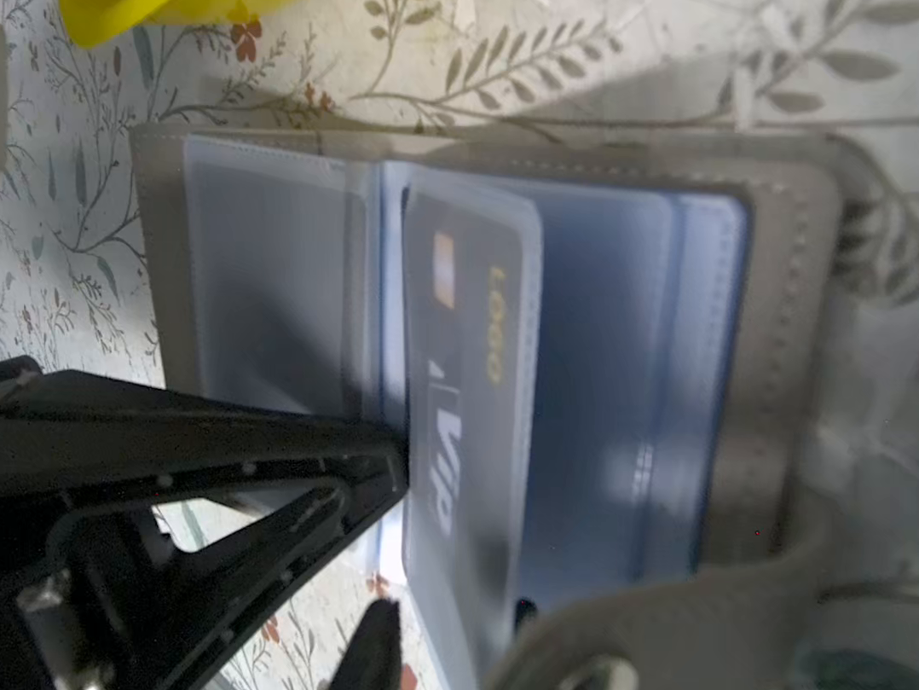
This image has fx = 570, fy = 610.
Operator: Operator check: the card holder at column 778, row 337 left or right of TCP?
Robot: right
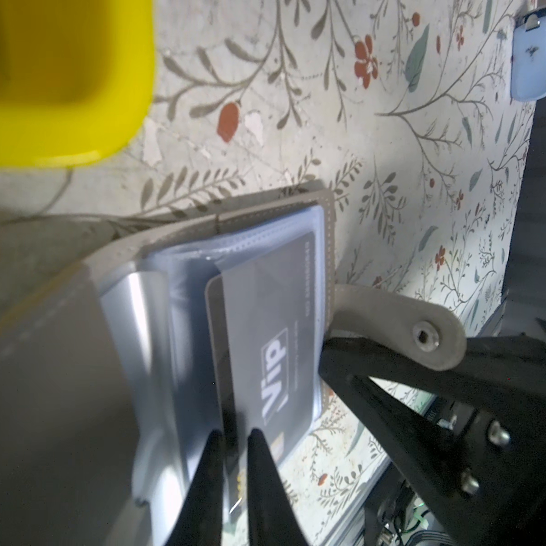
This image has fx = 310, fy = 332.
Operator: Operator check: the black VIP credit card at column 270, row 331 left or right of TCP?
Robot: right
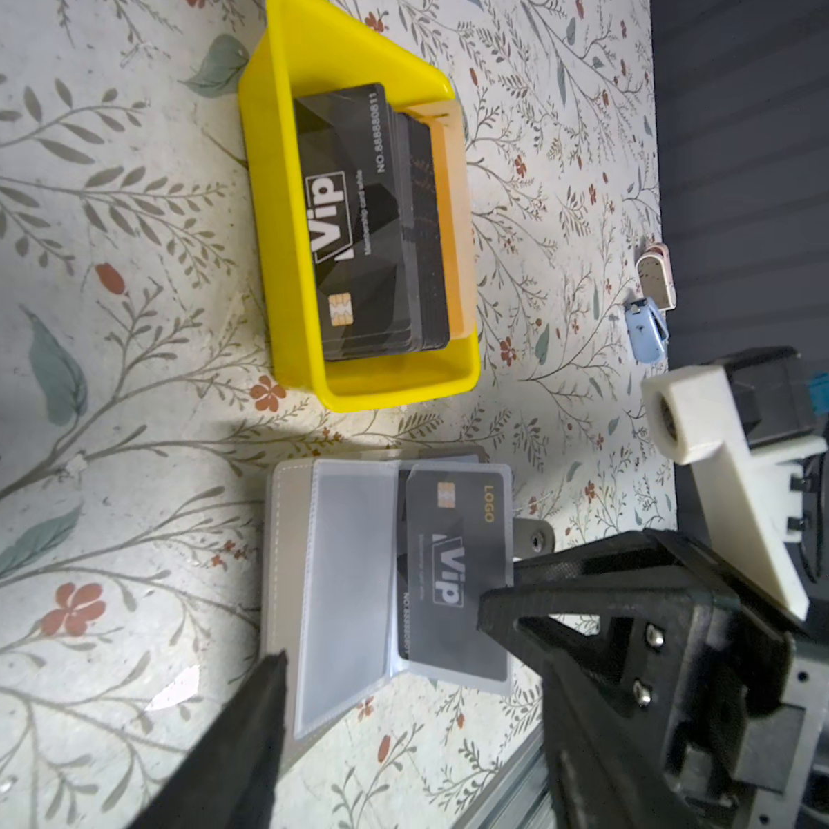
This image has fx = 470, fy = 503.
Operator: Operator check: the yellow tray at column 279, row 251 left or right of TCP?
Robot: left
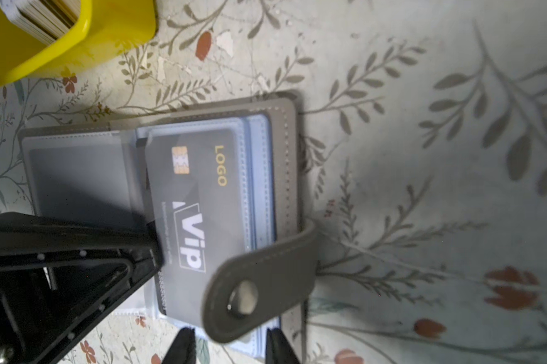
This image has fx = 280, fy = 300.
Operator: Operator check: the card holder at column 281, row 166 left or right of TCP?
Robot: right
